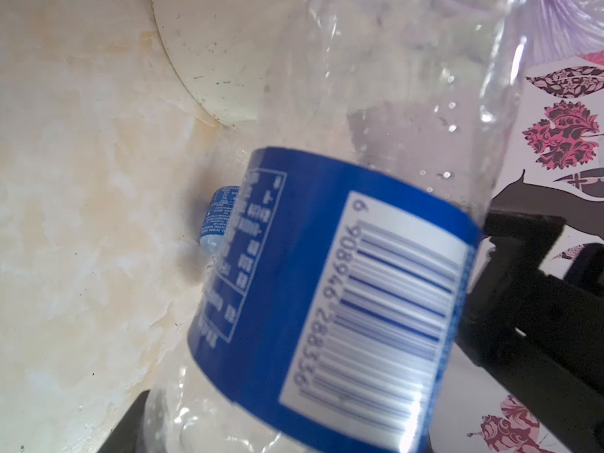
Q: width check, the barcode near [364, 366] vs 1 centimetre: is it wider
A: Yes
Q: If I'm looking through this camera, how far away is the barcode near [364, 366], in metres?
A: Around 0.057 metres
